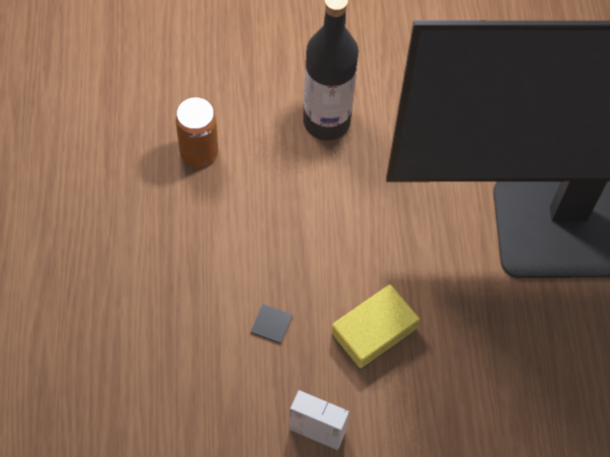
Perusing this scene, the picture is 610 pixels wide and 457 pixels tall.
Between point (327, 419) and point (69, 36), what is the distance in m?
0.798

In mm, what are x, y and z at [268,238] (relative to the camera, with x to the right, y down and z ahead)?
(-55, 15, 1790)

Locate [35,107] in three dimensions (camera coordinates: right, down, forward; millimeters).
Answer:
(-425, -192, 1886)

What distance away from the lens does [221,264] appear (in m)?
1.768

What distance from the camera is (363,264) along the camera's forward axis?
1.775 metres

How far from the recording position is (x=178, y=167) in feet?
6.046

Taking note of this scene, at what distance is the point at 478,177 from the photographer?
1662mm

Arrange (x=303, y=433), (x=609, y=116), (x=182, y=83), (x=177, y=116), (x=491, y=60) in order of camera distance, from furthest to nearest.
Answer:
1. (x=182, y=83)
2. (x=177, y=116)
3. (x=303, y=433)
4. (x=609, y=116)
5. (x=491, y=60)

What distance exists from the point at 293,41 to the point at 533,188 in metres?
0.461

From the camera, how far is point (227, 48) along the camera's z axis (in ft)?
6.393

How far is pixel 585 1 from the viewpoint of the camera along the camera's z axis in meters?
2.012

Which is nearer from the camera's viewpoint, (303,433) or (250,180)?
(303,433)

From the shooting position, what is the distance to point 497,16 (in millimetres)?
1993

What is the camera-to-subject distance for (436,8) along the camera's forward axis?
1.997 m

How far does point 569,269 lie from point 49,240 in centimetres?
77.4

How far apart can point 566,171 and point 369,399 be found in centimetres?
41.9

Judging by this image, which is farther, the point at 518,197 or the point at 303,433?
the point at 518,197
